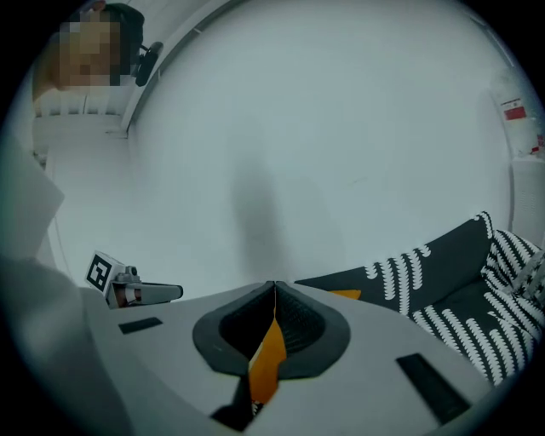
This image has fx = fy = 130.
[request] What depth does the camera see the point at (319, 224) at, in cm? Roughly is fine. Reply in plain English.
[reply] The depth of the point at (319, 224) is 54 centimeters.
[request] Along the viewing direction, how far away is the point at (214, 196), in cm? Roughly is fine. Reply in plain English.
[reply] From where the picture was taken, the point at (214, 196) is about 71 centimeters away.
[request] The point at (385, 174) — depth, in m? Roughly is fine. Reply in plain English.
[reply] The estimated depth of the point at (385, 174) from the camera is 0.40 meters.
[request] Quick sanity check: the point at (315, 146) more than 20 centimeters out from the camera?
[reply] Yes
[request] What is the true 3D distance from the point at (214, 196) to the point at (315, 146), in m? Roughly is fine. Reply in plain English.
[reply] The segment joining the point at (214, 196) and the point at (315, 146) has a length of 0.59 meters.
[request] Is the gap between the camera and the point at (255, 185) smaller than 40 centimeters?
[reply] No
